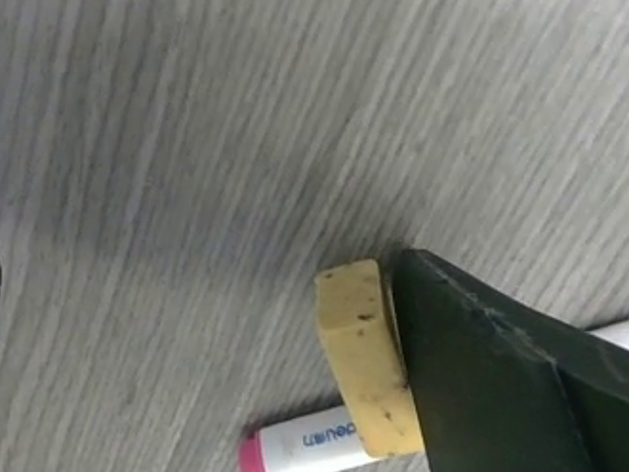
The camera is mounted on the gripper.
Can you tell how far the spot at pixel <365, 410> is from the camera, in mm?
150 mm
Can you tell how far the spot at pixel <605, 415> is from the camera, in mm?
80 mm
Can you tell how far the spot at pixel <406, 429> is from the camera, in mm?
150 mm
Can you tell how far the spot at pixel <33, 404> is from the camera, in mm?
177 mm
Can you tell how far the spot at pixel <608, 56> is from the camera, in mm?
136 mm
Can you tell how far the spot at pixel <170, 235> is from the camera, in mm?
154 mm
